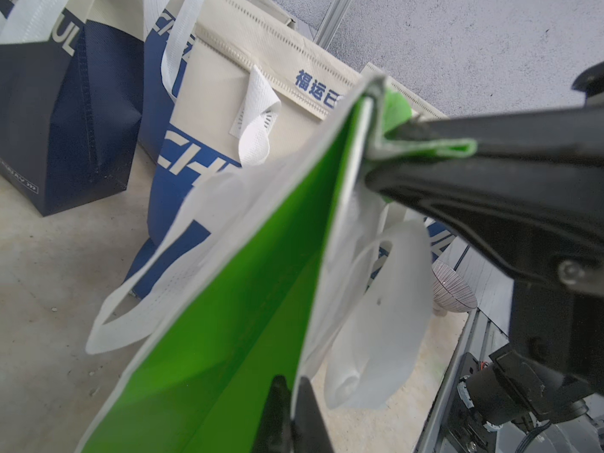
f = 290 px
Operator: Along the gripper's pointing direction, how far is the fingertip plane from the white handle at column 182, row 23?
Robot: 35 cm.
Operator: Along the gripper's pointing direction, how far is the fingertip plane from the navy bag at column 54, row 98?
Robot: 18 cm.
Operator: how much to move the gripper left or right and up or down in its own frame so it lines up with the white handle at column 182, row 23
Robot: You'd move 12 cm to the left and 13 cm up.
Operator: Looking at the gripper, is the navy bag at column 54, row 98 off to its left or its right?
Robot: Looks like left.
